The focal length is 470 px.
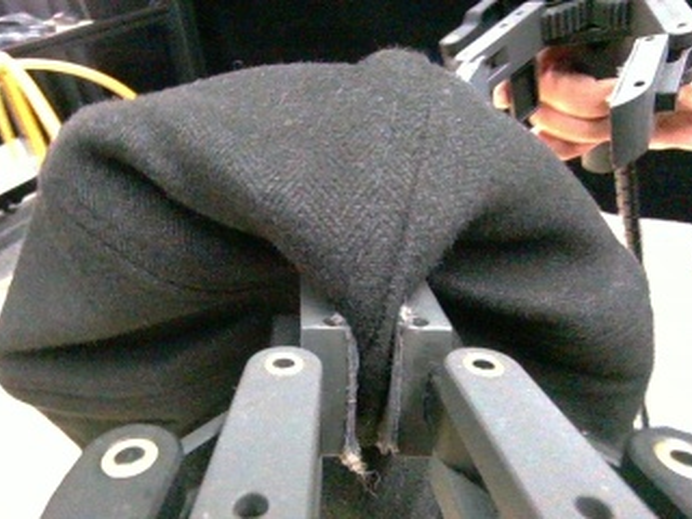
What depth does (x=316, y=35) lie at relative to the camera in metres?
1.377

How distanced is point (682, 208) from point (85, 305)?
63.66 inches

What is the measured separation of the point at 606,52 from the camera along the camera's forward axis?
262 mm

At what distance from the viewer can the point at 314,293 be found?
0.090 metres

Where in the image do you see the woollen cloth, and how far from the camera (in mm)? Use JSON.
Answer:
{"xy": [288, 217], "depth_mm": 80}

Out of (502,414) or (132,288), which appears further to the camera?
(132,288)

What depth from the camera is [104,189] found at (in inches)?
3.39

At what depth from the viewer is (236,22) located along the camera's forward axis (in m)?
1.480

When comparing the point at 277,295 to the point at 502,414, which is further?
the point at 277,295

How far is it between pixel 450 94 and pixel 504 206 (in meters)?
0.026

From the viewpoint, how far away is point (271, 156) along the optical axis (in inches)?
3.29

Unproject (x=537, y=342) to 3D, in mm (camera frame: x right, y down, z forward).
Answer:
(43, 19, 110)

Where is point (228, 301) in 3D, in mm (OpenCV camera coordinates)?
(-26, 9, 102)

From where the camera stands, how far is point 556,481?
0.053m

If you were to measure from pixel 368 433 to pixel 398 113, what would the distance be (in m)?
0.063

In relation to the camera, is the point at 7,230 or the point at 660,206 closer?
the point at 660,206

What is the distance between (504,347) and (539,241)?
2.9 cm

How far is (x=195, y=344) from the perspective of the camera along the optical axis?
0.111 metres
